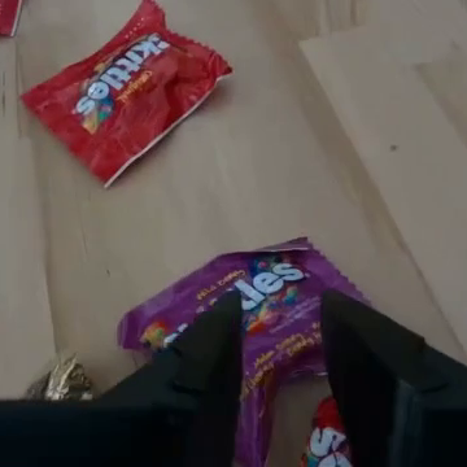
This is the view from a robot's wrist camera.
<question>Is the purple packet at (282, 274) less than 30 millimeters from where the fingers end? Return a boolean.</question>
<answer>False</answer>
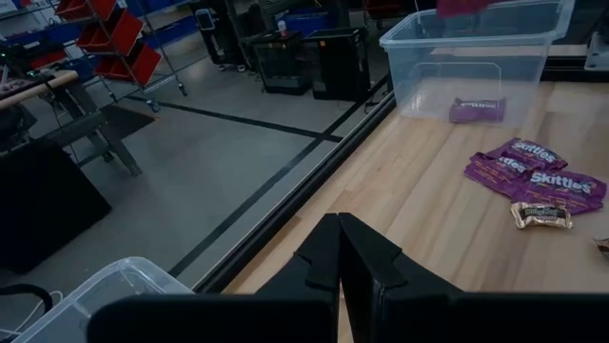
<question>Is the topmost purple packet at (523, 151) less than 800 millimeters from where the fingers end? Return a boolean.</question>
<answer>True</answer>
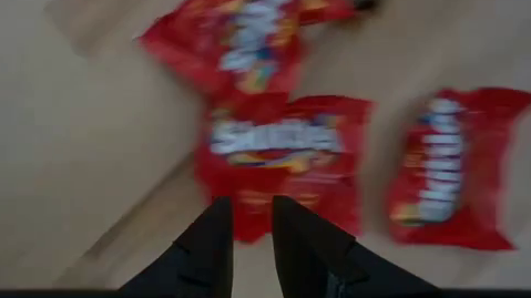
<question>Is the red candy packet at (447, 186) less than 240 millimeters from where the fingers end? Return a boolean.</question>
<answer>True</answer>
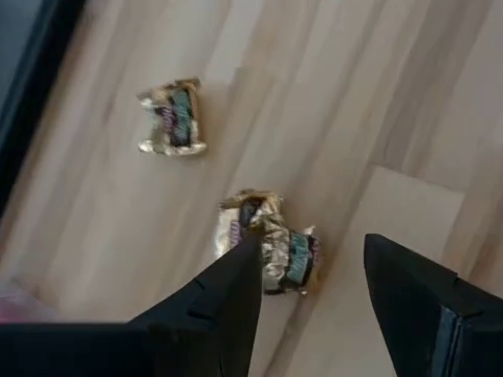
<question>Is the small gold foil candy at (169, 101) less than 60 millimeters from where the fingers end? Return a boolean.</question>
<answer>False</answer>
